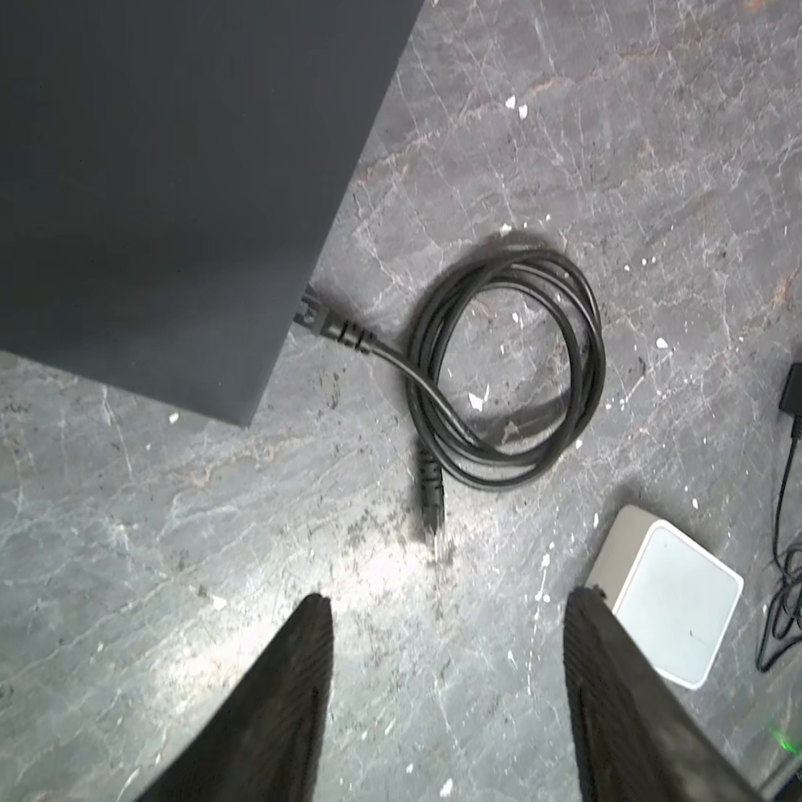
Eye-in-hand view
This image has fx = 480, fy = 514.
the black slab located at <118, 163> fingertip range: 14.2 centimetres
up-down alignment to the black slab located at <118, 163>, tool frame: 7.0 centimetres up
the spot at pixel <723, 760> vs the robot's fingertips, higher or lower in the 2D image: lower
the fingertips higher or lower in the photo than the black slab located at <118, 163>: lower
